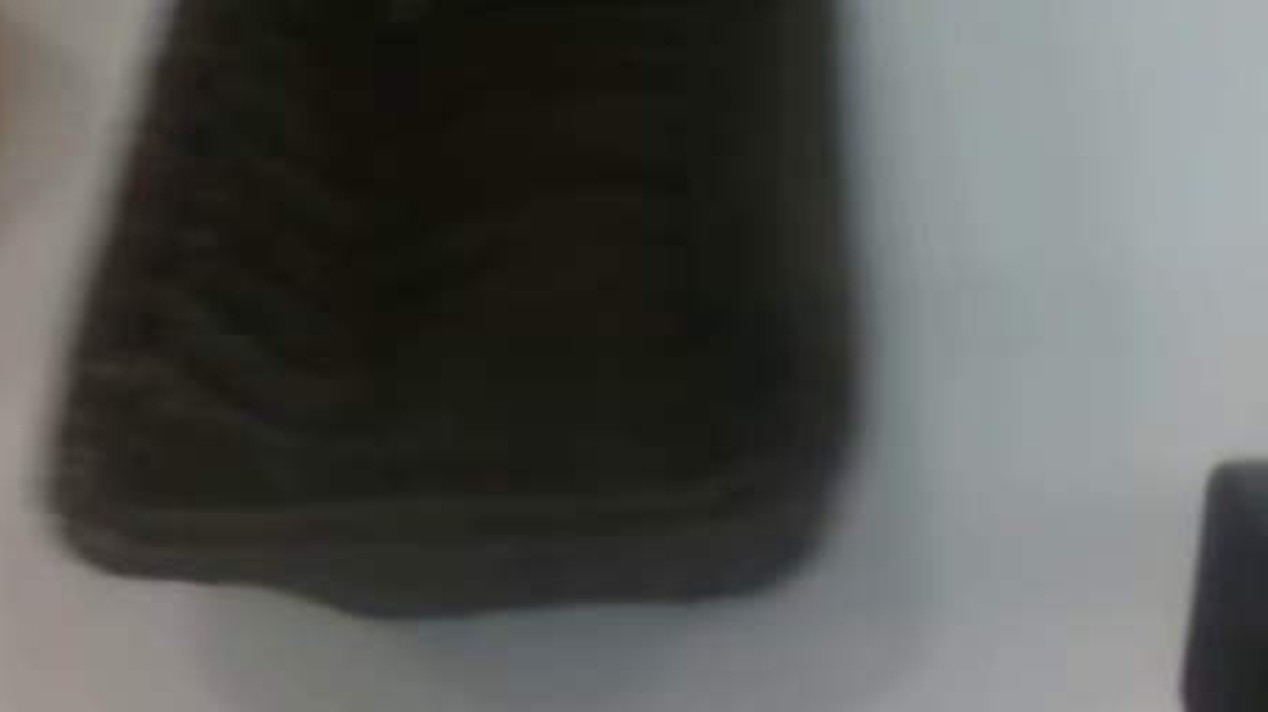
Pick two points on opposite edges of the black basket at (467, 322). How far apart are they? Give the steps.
Physical span ≈ 18.8 cm
Opposite edges: (129, 180), (835, 143)
Span in pixels = √((835 − 129)² + (180 − 143)²) = 707 px
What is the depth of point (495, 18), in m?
0.57
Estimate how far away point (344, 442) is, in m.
0.48
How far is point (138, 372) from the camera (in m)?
0.43
